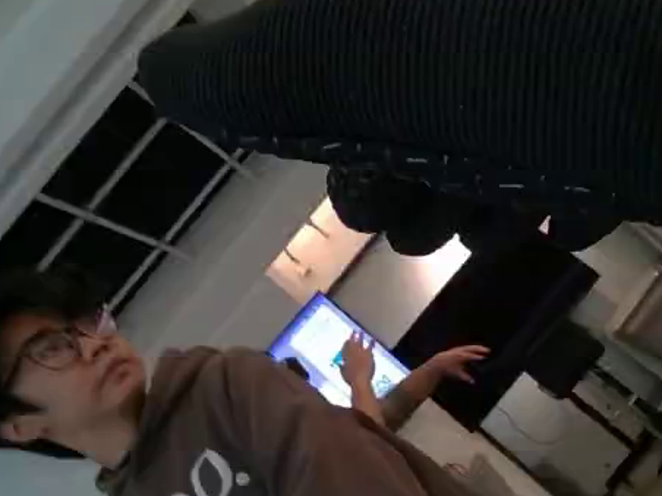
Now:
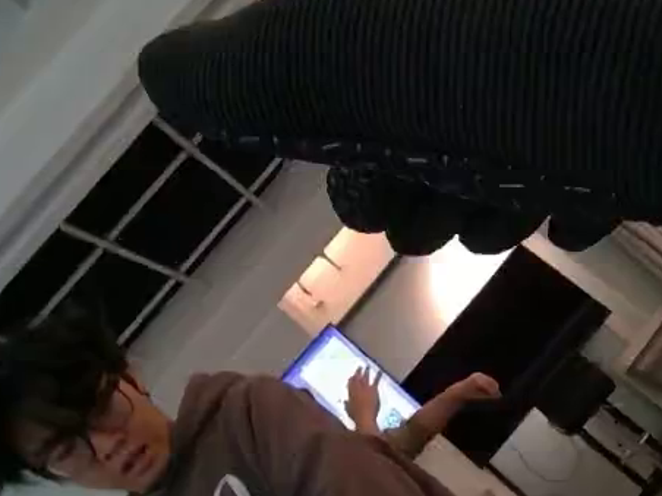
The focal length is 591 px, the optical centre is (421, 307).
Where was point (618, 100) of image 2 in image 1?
on the gripper
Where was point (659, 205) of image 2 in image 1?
on the gripper
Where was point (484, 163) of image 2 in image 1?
on the gripper
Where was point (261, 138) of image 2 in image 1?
on the gripper
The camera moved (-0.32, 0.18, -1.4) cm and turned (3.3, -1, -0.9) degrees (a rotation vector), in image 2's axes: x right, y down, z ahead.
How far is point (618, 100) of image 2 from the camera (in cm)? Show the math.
In image 1: it moves with the camera, so can't triangulate
Estimated depth ≈ 6.1 cm
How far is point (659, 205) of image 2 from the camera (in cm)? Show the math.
In image 1: it moves with the camera, so can't triangulate
Estimated depth ≈ 6.4 cm
